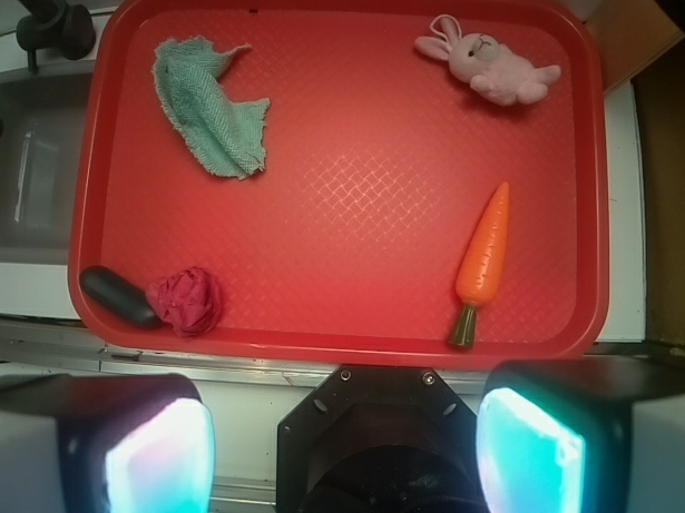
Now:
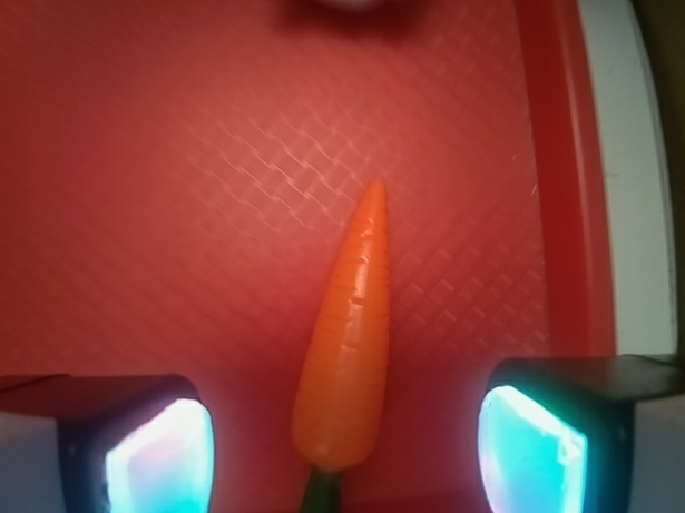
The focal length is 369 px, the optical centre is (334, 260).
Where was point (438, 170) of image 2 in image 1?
[520, 178]
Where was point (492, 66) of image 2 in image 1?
[551, 133]
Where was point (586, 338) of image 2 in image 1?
[587, 268]
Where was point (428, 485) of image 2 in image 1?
[500, 336]
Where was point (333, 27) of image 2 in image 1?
[477, 105]
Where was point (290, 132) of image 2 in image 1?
[452, 151]
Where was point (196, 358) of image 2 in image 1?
[394, 250]
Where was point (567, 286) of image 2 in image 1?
[579, 243]
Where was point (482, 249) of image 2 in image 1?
[538, 219]
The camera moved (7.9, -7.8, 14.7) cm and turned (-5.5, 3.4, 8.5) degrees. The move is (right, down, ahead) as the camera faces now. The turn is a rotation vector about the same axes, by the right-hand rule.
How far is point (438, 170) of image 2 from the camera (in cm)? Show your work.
In image 1: (520, 178)
Lens distortion: small
Without the rotation = (520, 178) rotated by (5.5, -3.4, -8.5) degrees = (482, 117)
Parallax in y = 117 - 170 = -53 px
Pixels from centre = 117 - 260 = -143 px
Depth = (focal length × move down - pixels from centre × move ahead) / parallax = (369 × (-7.8) - (-143) × 14.7) / (-53) = (-2878.2 - (-2102.1)) / (-53) = -776.1 / (-53) = 14.6 cm
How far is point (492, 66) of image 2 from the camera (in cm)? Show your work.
In image 1: (551, 133)
Lens distortion: too large to triangulate
Estimated depth ≈ 14.5 cm
